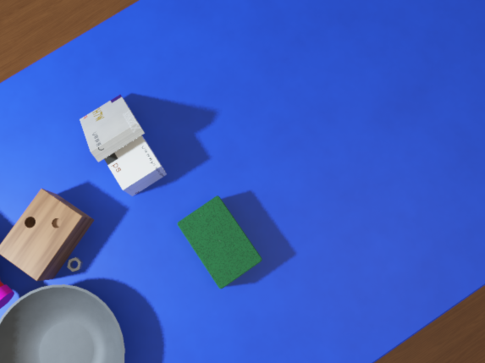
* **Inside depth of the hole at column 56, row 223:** 0.5 centimetres
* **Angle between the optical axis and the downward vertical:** 10°
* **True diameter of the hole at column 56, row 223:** 1.2 centimetres
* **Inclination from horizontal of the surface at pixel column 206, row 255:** 0°
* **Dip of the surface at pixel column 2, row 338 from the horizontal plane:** 56°
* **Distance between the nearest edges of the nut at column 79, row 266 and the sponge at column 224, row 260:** 13.5 centimetres
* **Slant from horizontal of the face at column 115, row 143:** 46°
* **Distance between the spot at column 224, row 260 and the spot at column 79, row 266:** 19.0 centimetres
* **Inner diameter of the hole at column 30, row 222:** 1.4 centimetres
